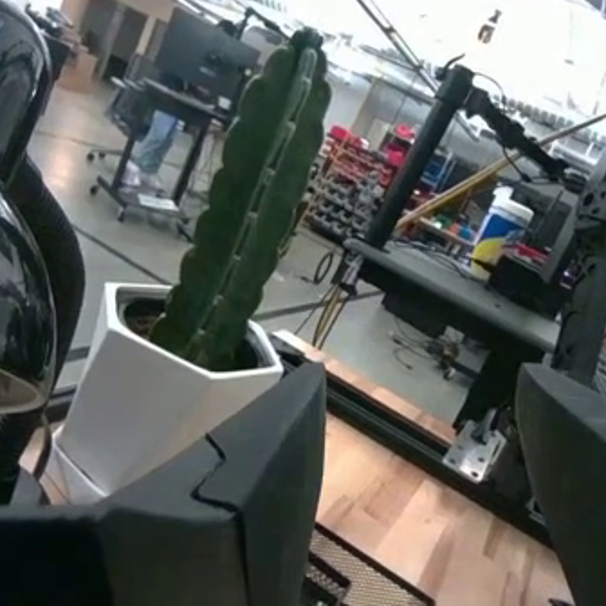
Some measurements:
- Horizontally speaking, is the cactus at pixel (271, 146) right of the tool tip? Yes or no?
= No.
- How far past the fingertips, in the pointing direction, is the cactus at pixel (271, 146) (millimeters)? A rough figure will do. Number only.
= 293
